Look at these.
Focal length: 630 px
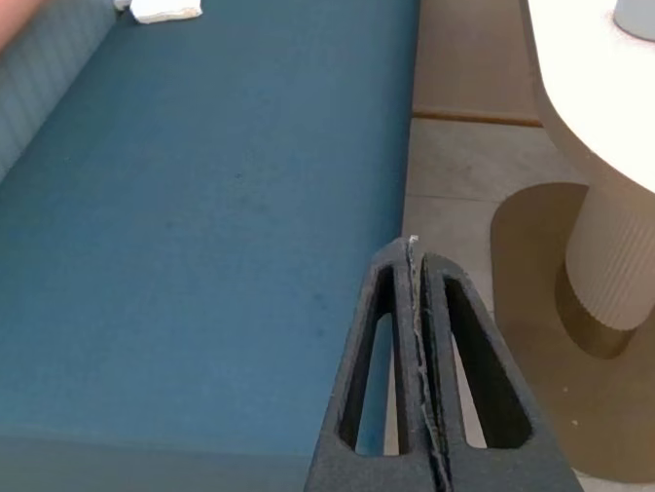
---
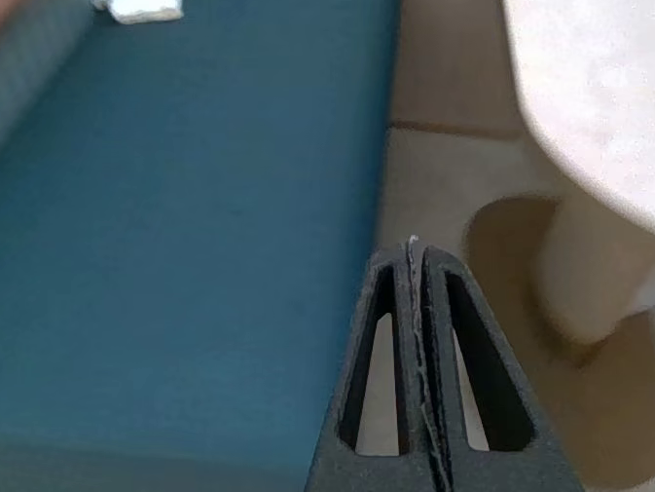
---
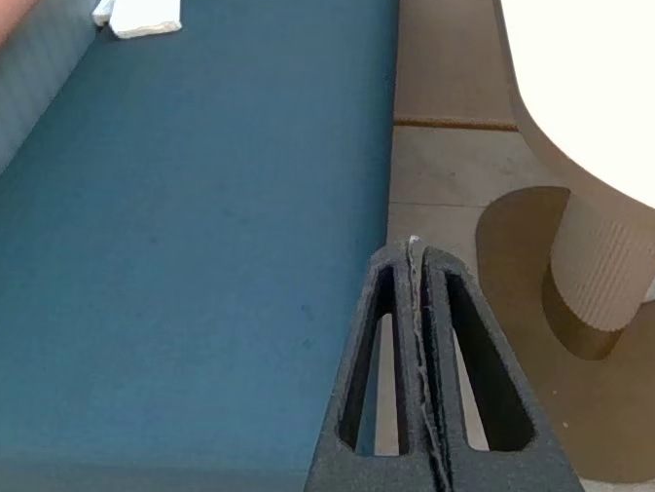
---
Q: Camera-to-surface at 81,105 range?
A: 94.5 cm
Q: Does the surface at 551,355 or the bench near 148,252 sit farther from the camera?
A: The surface at 551,355
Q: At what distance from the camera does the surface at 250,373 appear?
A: 59.8 cm
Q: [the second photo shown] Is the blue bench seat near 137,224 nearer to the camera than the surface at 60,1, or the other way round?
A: The blue bench seat near 137,224
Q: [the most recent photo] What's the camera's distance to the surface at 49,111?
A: 93.9 cm
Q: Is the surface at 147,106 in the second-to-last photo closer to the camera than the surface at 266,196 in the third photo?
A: No
